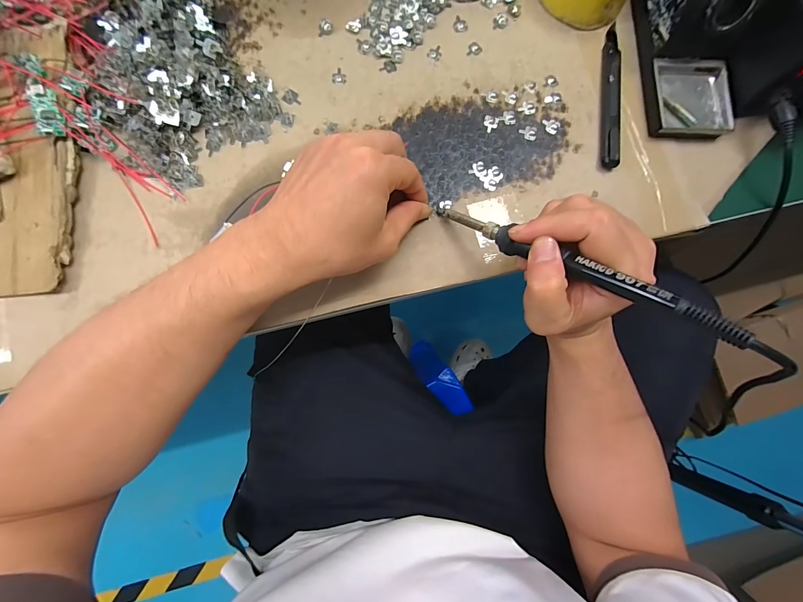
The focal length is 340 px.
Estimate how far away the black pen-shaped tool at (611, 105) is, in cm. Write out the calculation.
Opposite edges: (611, 23), (609, 171)
Actual span across the view ≈ 13.3 cm
Span in pixels = √((611 − 609)² + (171 − 23)²) = 148 px
Distance = focal length × actual span / span in pixels = 340 × 13.3 / 148 = 30.6 cm
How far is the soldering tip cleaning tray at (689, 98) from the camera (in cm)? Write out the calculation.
Opposite edges: (657, 98), (730, 98)
Actual span across the view ≈ 6.7 cm
Span in pixels = 730 − 657 = 73 px
Distance = focal length × actual span / span in pixels = 340 × 6.7 / 73 = 31.2 cm
